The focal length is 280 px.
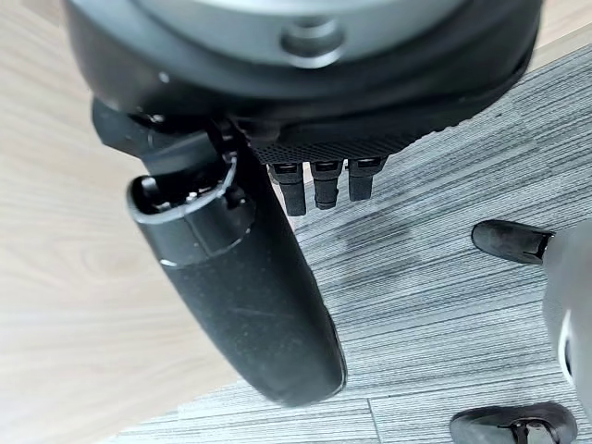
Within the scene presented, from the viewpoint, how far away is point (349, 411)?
652 millimetres

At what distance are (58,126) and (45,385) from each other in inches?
11.23

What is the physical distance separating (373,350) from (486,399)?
8.58 inches

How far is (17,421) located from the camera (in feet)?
0.86

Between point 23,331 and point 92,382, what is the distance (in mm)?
92

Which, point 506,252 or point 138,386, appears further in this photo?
point 506,252

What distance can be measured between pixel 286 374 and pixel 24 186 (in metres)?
0.36

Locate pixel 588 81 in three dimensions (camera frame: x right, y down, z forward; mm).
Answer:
(544, -275, 507)

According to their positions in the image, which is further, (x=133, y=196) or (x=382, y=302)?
(x=382, y=302)

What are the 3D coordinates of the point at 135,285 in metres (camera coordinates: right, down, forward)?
(-0.209, 0.072, 0.371)

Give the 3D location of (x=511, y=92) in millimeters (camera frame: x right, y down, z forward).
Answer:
(442, -280, 571)

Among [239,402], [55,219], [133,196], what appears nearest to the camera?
[133,196]

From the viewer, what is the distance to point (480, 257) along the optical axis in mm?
557

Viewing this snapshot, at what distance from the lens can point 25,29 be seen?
299 millimetres

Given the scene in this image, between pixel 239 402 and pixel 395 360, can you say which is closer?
pixel 395 360

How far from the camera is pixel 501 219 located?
54.8 centimetres

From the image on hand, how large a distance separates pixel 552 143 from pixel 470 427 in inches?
21.69

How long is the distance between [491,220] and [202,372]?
59.4 cm

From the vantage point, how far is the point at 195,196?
5.5cm

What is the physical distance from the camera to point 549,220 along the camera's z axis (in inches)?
20.08

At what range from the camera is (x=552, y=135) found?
52.6 centimetres

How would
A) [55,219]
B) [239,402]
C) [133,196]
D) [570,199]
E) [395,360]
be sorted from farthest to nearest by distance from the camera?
[239,402]
[395,360]
[570,199]
[55,219]
[133,196]

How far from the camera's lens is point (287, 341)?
7.1cm
